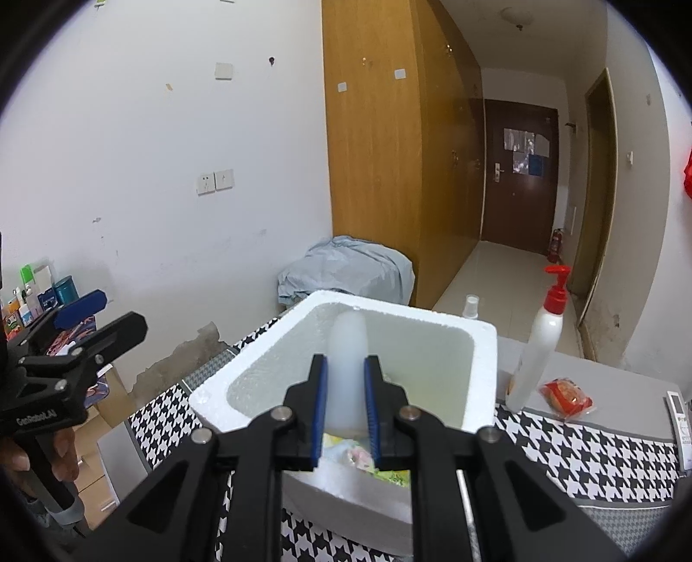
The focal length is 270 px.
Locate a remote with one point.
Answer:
(681, 424)

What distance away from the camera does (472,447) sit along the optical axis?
0.201 ft

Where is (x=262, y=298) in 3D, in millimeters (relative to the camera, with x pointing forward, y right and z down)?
(1343, -441, 20)

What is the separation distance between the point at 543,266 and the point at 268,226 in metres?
3.08

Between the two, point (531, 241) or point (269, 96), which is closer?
point (269, 96)

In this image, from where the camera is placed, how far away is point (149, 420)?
283mm

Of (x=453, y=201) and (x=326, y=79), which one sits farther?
(x=453, y=201)

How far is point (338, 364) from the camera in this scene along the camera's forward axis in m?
0.13

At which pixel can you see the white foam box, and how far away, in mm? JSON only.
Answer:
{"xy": [485, 346], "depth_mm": 181}

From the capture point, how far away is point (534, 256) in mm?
2851

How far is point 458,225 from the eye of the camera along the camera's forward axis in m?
2.08

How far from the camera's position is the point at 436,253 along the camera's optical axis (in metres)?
1.67

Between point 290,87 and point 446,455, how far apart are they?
60.92 inches

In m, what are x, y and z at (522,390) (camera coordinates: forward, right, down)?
(0.265, 0.222, 0.121)

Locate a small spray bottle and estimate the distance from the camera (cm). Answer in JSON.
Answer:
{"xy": [472, 305], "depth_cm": 31.0}

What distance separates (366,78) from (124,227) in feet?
4.45

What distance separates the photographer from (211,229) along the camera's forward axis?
1.01 m

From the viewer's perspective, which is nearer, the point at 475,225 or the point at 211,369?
the point at 211,369

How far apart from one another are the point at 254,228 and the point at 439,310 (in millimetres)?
1394

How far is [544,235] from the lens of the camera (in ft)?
9.13

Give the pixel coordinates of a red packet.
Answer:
[567,398]

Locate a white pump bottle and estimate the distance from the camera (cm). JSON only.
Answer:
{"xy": [536, 359], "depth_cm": 24.2}
